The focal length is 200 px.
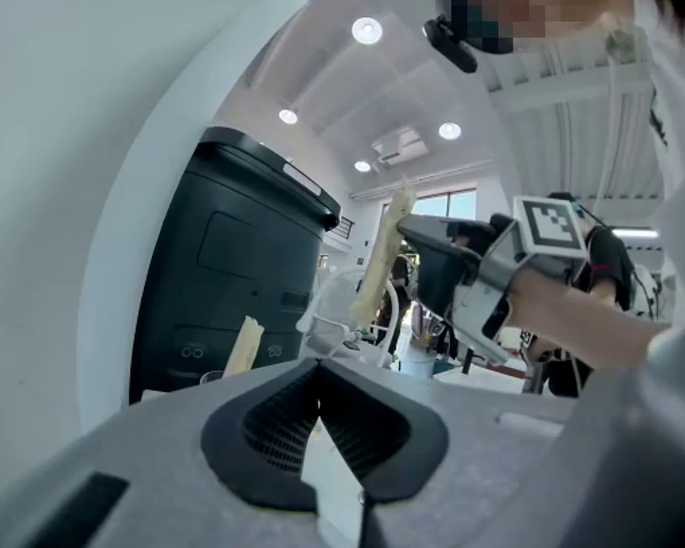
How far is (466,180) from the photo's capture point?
4.679 metres

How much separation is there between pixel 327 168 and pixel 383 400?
6918mm

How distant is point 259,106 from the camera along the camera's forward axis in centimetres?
413.0

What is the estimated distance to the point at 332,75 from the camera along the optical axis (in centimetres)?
340.7

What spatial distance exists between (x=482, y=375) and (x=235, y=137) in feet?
5.574

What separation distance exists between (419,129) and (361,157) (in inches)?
82.59

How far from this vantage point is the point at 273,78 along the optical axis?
11.591 ft

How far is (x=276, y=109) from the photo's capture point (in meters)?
4.417

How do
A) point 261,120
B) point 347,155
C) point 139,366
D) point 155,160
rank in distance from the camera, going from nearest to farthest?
point 155,160, point 139,366, point 261,120, point 347,155

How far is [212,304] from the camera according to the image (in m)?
0.386

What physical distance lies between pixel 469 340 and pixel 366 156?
22.571 feet

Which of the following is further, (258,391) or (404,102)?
(404,102)

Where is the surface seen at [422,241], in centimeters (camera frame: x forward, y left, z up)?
(21.8, -8.9, 3.5)

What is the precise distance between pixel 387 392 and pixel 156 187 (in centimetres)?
28.7

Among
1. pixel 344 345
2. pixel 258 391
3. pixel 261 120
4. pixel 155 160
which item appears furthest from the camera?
pixel 261 120

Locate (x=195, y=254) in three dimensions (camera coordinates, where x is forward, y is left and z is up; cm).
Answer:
(34.6, 29.7, 3.6)

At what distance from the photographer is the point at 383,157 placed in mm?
5083

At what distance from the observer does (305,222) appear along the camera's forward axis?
57.7 cm

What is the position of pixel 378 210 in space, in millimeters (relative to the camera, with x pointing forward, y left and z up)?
(6837, -1264, 2204)

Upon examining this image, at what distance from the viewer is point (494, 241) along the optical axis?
17.2 centimetres

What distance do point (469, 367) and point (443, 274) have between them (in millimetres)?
1227

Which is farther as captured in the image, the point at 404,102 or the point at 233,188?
the point at 404,102

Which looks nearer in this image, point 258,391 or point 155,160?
point 258,391
